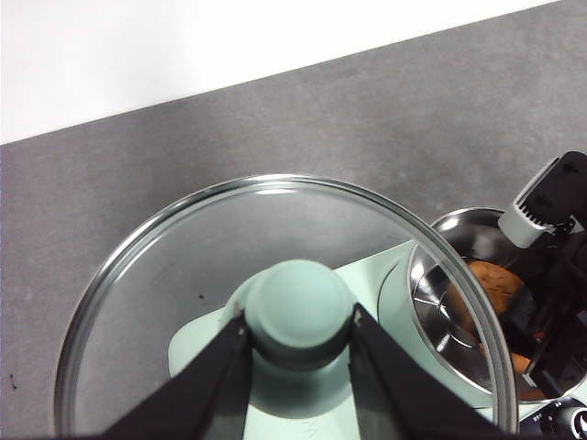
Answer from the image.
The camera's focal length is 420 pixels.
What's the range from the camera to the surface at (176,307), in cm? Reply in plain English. The distance from the camera to the surface at (176,307) is 38.8 cm.
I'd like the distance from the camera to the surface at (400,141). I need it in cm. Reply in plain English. The camera is separated from the surface at (400,141) by 56.9 cm.
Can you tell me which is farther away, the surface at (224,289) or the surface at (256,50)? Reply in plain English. From the camera's viewpoint, the farther of the surface at (224,289) and the surface at (256,50) is the surface at (256,50).
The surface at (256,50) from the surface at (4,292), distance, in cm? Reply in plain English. Measured in 3D, the distance from the surface at (256,50) to the surface at (4,292) is 40.3 cm.
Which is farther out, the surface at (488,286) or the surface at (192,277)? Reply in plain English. Between the surface at (488,286) and the surface at (192,277), the greater distance from the camera belongs to the surface at (192,277).
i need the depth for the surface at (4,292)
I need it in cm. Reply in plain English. The surface at (4,292) appears at a camera distance of 42.2 cm.
